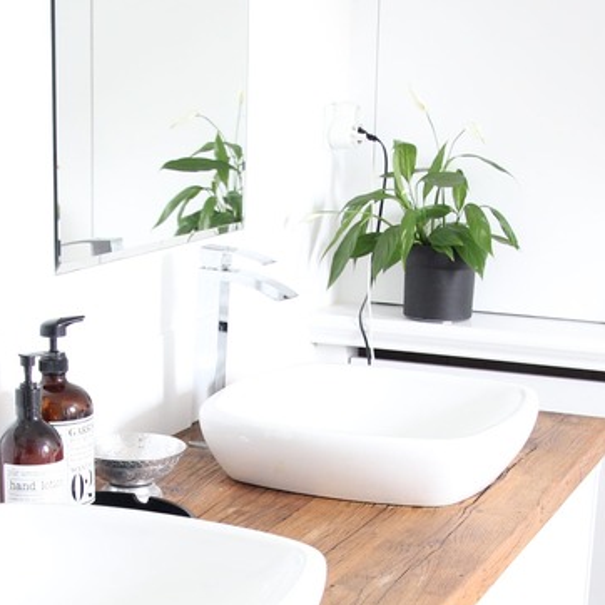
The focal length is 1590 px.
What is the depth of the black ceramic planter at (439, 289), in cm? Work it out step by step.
Edges: (430, 246), (430, 323)
Physical size ≈ 14.3 cm
Size in the image = 323 - 246 = 77 px
Distance from the camera = focal length * physical size / size in the image = 1590 * 14.3 / 77 = 295.3 cm
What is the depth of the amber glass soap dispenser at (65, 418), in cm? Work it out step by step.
Edges: (58, 319), (78, 502)
Physical size ≈ 20.9 cm
Size in the image = sqrt((78 - 58)^2 + (502 - 319)^2) = 184 px
Distance from the camera = focal length * physical size / size in the image = 1590 * 20.9 / 184 = 180.6 cm
